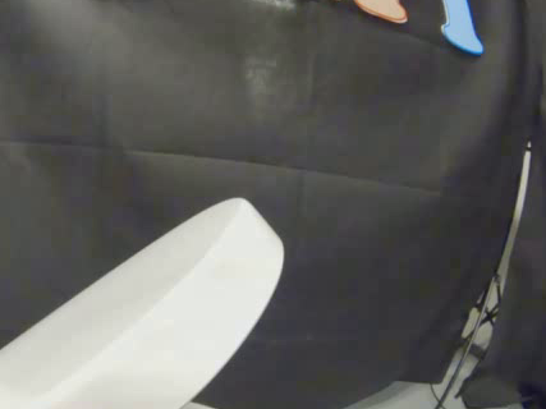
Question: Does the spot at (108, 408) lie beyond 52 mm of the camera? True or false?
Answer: true

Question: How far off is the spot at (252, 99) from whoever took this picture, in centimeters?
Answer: 70.1 cm

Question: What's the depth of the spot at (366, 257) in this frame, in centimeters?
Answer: 82.7 cm

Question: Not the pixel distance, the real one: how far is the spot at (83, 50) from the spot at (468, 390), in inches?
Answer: 53.0 in

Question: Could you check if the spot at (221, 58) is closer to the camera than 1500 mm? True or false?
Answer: true

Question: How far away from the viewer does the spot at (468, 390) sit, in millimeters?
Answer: 1047 mm

